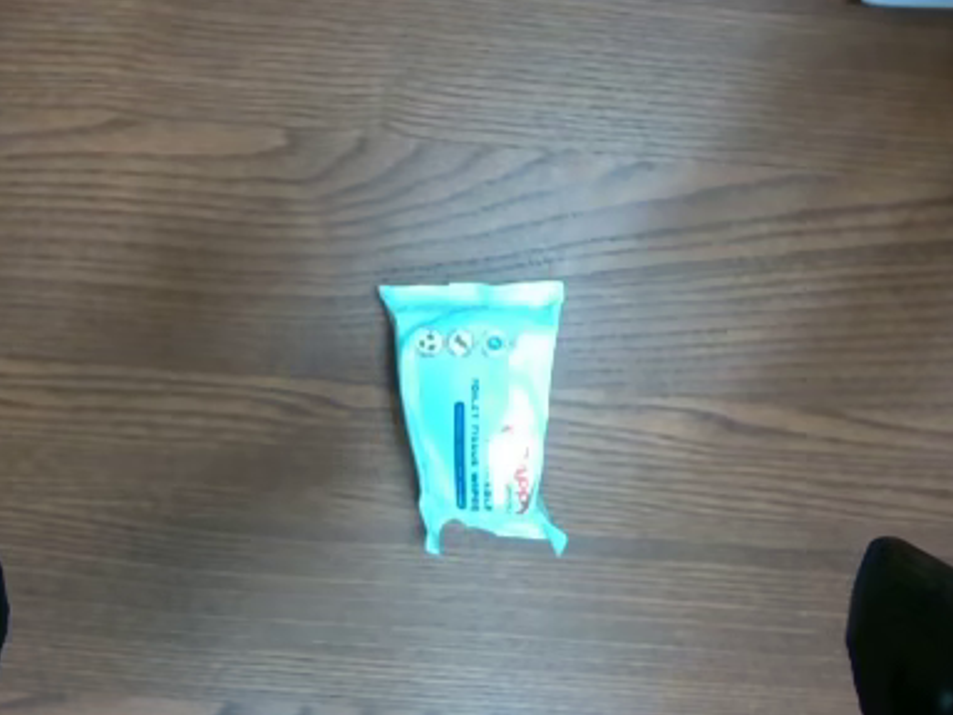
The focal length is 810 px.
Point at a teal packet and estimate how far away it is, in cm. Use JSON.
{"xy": [472, 331], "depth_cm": 37.7}
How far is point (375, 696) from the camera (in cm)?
39.9
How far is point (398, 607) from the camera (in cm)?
40.0
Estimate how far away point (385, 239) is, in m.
0.403
